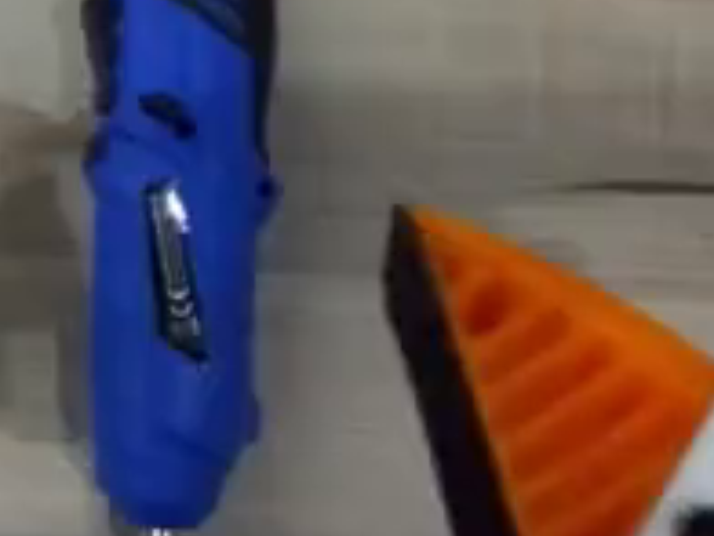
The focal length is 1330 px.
How far into the scene is the spot at x=74, y=89, counting from the camera?
A. 0.854 meters
B. 0.398 meters
B. 0.398 meters
Is the spot at x=322, y=446 less than 0.33 meters away from where the picture was taken?
A. Yes
B. No
B. No
Tell me how far into the scene the spot at x=27, y=275 sits, measured from the camera.
A. 0.197 meters
B. 0.097 meters
C. 0.398 meters
C. 0.398 meters
Need depth of the spot at x=479, y=173 from the camera.
A. 0.424 meters
B. 0.912 meters
A. 0.424 meters
Compute the depth of the spot at x=668, y=253 in camera coordinates.
A. 0.777 meters
B. 1.380 meters
C. 0.246 meters
D. 0.437 meters
D. 0.437 meters
